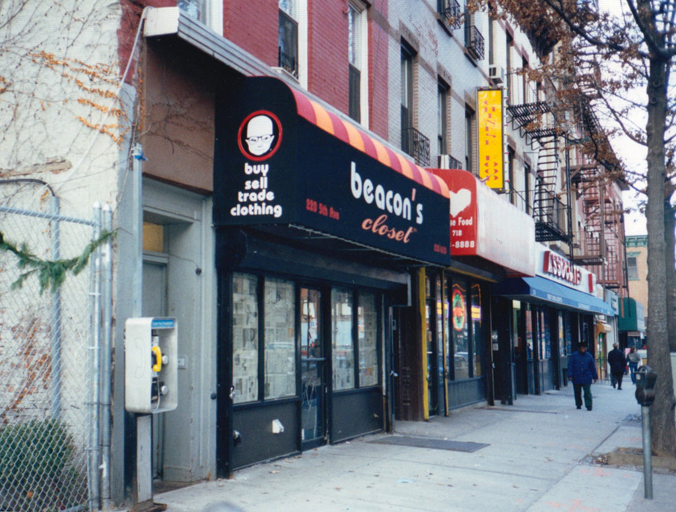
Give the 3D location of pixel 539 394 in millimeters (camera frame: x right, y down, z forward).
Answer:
(6170, 4265, 22328)

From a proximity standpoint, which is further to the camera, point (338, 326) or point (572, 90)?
point (572, 90)

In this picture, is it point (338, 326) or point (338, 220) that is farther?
point (338, 326)

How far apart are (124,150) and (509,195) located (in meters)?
15.6

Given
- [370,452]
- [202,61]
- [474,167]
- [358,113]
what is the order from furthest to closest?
[474,167] → [358,113] → [370,452] → [202,61]

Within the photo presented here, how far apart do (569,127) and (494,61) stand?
4205 mm

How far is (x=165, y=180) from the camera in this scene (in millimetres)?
7488

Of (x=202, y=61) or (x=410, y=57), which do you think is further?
(x=410, y=57)

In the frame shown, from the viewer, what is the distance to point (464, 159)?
58.1 ft

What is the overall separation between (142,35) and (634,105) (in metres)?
10.8

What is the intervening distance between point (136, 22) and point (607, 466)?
8232 mm

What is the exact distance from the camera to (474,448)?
11.0m

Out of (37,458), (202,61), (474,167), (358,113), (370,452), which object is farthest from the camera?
(474,167)

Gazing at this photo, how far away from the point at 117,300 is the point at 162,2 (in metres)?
3.14

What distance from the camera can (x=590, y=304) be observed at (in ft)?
85.0

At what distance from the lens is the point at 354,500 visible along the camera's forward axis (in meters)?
7.29

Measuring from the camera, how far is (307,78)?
10.5 metres

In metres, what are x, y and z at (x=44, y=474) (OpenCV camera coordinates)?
(-2.48, 1.85, 6.16)

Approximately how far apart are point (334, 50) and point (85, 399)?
6.96m

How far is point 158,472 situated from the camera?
26.1ft

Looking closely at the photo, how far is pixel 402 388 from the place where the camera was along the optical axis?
14422 millimetres

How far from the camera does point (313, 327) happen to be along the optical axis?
34.3 feet

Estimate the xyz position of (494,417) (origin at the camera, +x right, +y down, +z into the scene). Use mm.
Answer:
(3303, 3429, 15391)
